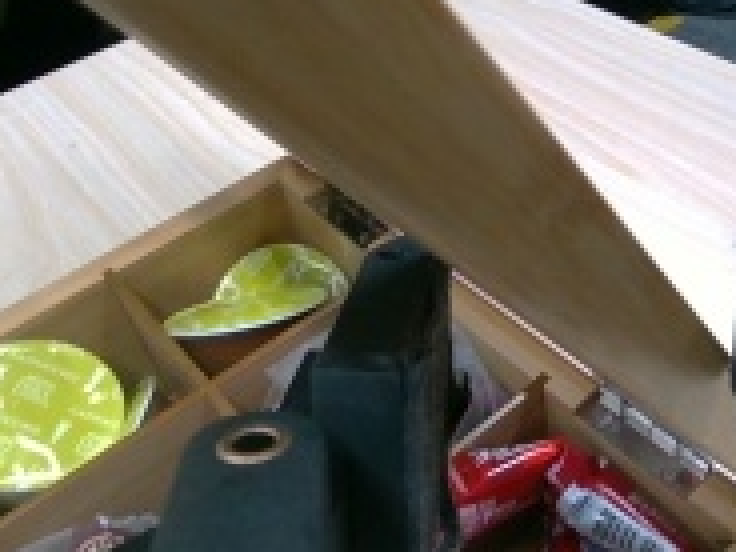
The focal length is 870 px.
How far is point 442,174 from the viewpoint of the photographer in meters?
0.07

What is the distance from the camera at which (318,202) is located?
322 millimetres

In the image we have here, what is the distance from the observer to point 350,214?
31.4 centimetres

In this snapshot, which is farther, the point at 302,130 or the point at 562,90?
the point at 562,90

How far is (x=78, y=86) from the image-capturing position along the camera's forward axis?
0.56 metres

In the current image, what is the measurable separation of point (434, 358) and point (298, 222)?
260mm

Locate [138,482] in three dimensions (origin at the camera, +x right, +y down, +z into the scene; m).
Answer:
(-0.062, 0.057, 0.260)

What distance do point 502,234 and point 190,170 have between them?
419 millimetres

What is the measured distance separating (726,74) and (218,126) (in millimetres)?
287

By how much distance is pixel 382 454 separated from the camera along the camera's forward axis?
0.239ft

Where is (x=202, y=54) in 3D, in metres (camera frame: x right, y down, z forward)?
(-0.010, -0.013, 0.054)

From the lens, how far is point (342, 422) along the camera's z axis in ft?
0.24

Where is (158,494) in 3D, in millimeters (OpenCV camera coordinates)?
(-58, 62, 264)

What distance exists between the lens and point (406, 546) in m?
0.07

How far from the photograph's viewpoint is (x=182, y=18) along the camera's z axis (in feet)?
0.17

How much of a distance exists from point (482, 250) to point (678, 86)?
428 millimetres

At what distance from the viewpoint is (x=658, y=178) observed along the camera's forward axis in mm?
407

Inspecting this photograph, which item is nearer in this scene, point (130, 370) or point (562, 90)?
point (130, 370)

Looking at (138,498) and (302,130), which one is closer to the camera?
(302,130)

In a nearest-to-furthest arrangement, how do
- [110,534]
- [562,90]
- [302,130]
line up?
[302,130] → [110,534] → [562,90]

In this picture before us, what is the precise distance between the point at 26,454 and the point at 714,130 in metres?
0.34

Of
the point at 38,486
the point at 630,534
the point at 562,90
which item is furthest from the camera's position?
the point at 562,90

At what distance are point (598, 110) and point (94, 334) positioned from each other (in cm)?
27.8
